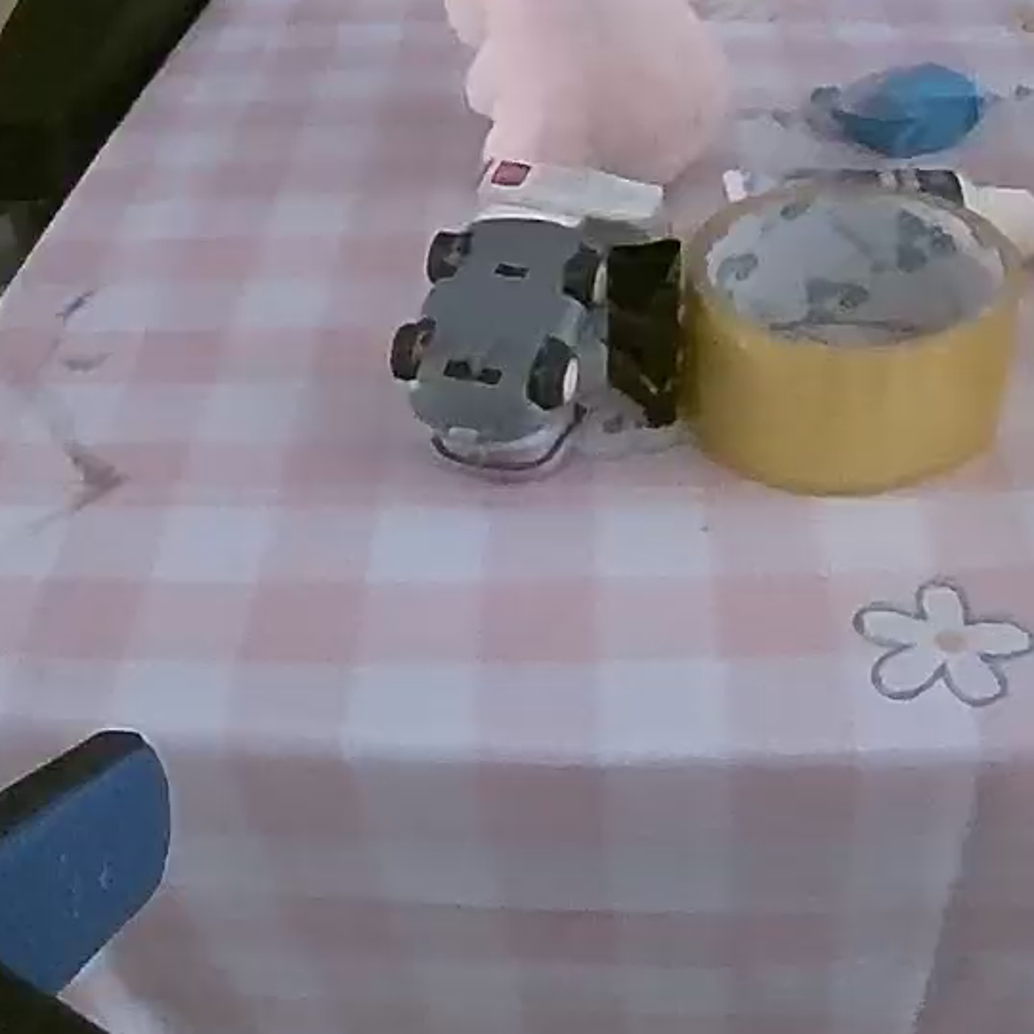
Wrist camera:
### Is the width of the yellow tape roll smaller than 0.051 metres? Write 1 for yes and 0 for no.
0

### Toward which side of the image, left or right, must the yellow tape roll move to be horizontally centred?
left

